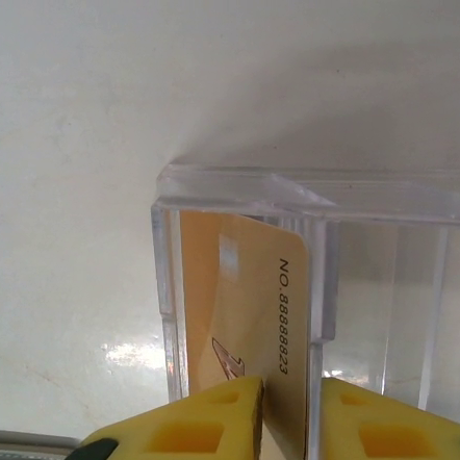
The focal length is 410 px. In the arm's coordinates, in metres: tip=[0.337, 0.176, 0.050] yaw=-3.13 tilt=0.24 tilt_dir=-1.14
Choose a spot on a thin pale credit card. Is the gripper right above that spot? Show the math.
Thin pale credit card: pixel (246, 265)
Going straight down, the gripper lands at: (290, 396)
Gap right in the image ≈ -0.010 m
Gap up in the image ≈ 0.030 m
Image right, in the arm's axes = (cos(yaw), sin(yaw)) = (cos(-3.13), sin(-3.13)) = (-1.000, -0.012)
Image up, in the arm's axes = (-sin(yaw), cos(yaw)) = (0.012, -1.000)
Move = gap right × image right + gap up × image up = -0.010 × (-1.000, -0.012) + 0.030 × (0.012, -1.000) = (0.010, -0.030) m
New position = tip + move = (0.337, 0.176) + (0.010, -0.030) = (0.347, 0.146) m
Distance to move = √(0.010² + (-0.030)²) = 0.032 m
Lined up (within 0.02 m)? 0.032 ≥ 0.02, so no
